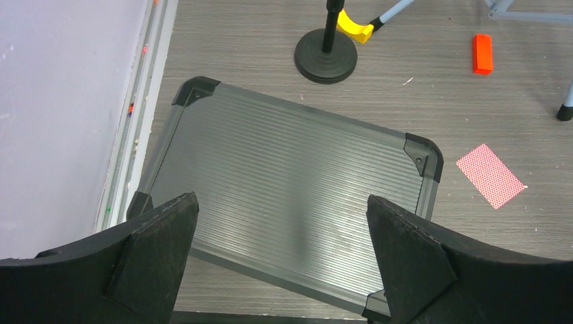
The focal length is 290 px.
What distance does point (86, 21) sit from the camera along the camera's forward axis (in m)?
0.438

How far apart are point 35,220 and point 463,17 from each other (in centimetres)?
75.9

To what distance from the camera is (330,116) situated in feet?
1.136

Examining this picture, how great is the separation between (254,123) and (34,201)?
29.2 centimetres

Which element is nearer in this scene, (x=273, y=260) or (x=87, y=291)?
(x=87, y=291)

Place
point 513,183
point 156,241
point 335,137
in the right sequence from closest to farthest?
point 156,241, point 335,137, point 513,183

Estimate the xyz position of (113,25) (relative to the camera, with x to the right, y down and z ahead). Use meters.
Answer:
(-0.301, -0.240, 0.504)

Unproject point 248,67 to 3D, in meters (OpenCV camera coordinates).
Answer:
(-0.067, -0.168, 0.512)

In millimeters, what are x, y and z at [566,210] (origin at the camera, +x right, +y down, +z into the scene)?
(414, 71, 427)

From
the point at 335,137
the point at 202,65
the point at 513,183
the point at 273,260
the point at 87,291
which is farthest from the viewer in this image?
the point at 202,65

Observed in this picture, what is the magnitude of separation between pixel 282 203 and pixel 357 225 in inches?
3.31

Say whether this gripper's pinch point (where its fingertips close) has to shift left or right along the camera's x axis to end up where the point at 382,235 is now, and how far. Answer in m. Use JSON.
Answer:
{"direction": "right", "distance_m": 0.044}

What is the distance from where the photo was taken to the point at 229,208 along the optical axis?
32.6cm

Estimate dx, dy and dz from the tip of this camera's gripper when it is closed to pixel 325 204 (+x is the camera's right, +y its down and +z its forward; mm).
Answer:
(46, 27, 172)

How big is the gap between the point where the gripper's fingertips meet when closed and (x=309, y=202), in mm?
178

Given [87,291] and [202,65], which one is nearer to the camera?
[87,291]

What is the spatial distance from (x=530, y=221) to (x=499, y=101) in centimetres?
20.0

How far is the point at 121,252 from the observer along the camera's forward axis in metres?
0.081

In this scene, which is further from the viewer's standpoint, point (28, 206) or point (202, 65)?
point (202, 65)

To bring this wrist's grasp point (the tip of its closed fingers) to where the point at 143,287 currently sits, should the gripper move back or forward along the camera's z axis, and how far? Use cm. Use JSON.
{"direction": "back", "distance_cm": 5.6}

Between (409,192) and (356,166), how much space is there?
0.210 feet

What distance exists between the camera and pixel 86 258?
0.067 meters

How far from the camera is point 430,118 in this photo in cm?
47.8

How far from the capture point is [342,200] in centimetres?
32.2

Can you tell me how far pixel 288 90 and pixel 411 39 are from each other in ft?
0.818

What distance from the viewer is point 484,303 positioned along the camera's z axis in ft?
0.201

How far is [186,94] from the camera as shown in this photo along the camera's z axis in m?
0.359
